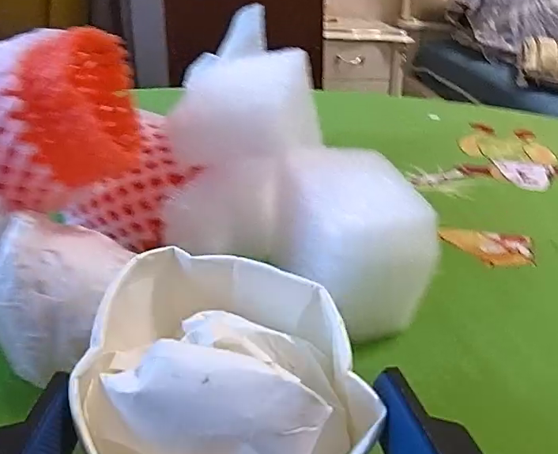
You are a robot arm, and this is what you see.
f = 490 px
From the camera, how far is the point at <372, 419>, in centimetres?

10.4 cm

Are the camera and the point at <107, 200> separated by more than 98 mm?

yep

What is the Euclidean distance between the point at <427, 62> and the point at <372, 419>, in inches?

73.1 in

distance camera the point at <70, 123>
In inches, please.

6.2 in

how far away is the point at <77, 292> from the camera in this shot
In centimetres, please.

15.8 cm

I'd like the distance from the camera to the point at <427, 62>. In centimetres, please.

174.3 cm

